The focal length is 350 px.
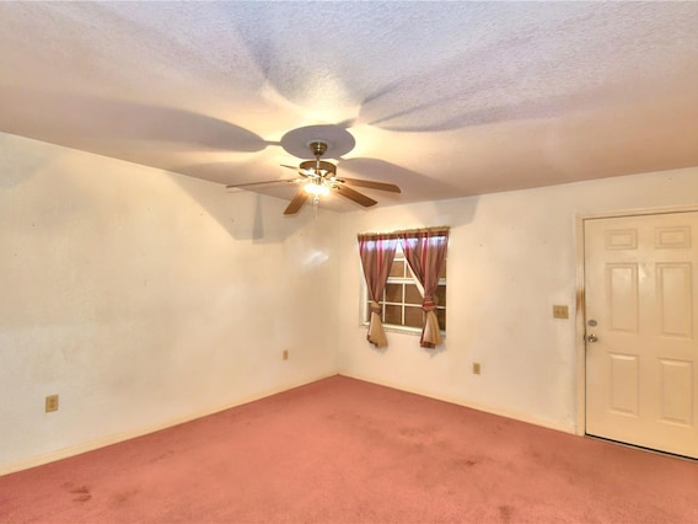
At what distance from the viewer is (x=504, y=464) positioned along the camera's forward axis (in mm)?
2623

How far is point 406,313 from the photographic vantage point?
4453mm

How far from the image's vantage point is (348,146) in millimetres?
2406

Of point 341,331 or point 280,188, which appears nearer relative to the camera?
point 280,188

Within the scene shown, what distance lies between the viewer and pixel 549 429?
3242mm

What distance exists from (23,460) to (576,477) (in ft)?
12.7

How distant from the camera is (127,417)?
291 cm

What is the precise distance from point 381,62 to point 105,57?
1198 millimetres

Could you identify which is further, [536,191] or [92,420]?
[536,191]

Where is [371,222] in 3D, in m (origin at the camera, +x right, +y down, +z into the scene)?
(0.31, -0.54, 4.68)

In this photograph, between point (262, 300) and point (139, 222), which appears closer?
point (139, 222)

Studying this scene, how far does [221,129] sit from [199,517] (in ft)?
7.56

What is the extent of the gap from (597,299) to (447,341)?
150 centimetres

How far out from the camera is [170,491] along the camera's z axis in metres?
2.21

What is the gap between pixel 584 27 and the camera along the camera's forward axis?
1.31 meters

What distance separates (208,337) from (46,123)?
2137 millimetres

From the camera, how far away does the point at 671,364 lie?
2822 mm

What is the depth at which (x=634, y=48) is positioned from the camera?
1412mm

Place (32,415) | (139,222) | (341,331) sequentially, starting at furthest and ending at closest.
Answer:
(341,331)
(139,222)
(32,415)

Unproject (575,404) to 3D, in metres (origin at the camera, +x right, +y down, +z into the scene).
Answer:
(2.08, 1.30, 3.18)

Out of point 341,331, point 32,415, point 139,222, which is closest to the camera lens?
point 32,415

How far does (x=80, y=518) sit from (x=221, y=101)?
2.46 metres

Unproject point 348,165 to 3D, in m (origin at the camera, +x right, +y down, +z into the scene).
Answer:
(-0.01, -0.82, 2.94)
